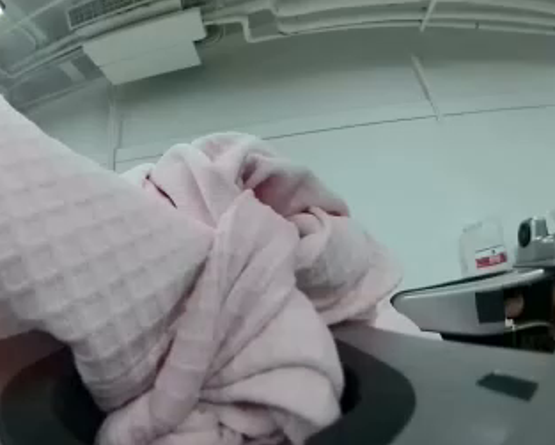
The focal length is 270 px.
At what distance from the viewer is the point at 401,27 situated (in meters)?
2.218

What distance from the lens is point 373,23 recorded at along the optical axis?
1.739 m

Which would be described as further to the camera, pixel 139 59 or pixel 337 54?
pixel 337 54

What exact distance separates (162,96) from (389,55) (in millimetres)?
2141

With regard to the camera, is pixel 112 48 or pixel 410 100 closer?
pixel 112 48

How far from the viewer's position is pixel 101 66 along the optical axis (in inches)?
65.78

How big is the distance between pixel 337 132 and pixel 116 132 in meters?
1.929

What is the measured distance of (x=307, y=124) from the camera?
6.585 ft

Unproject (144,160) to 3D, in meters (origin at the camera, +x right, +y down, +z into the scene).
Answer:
(-1.079, -0.497, 1.966)

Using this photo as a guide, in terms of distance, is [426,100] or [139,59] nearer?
[139,59]

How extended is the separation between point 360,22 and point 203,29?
119.4cm

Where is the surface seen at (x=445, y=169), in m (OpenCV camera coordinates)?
(1.267, -0.350, 1.923)

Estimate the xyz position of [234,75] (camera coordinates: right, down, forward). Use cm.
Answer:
(-33.6, -132.0, 216.2)

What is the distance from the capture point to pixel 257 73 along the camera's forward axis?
2.158m

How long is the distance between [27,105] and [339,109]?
3.338 meters

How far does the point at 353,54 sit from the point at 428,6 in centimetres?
75.6

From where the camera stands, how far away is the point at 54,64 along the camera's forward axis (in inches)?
66.14

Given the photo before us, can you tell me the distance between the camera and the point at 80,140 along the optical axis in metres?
2.027

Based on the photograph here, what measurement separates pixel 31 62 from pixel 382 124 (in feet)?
10.632

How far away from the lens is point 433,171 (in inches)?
75.62

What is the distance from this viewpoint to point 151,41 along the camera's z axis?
5.216 ft
